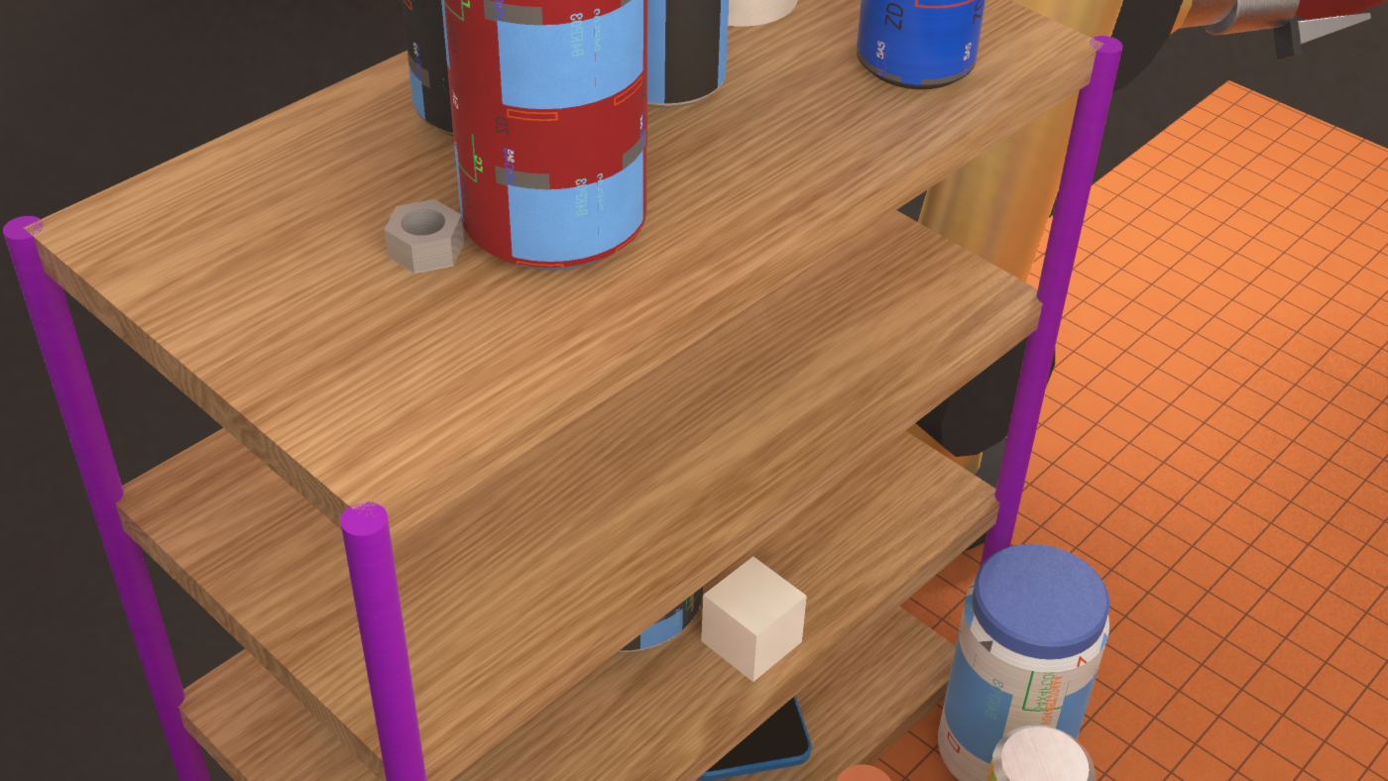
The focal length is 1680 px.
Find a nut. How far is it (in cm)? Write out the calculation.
Location: (424, 236)
Edges: (386, 243), (462, 229)
Size in pixels = √((462 − 386)² + (243 − 229)²) = 77 px
Actual size ≈ 2.9 cm
Distance = focal length × actual size ÷ size in pixels = 1680 × 2.9 ÷ 77 = 63.3 cm
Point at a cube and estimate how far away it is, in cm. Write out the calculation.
Location: (752, 618)
Edges: (721, 657), (783, 579)
Size in pixels = √((783 − 721)² + (657 − 579)²) = 100 px
Actual size ≈ 5.2 cm
Distance = focal length × actual size ÷ size in pixels = 1680 × 5.2 ÷ 100 = 87.4 cm
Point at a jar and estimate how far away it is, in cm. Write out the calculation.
Location: (1022, 652)
Edges: (955, 653), (1094, 681)
Size in pixels = √((1094 − 955)² + (681 − 653)²) = 142 px
Actual size ≈ 7.8 cm
Distance = focal length × actual size ÷ size in pixels = 1680 × 7.8 ÷ 142 = 92.3 cm
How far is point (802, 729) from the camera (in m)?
1.012
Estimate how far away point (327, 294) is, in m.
0.620
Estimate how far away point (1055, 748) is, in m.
0.875
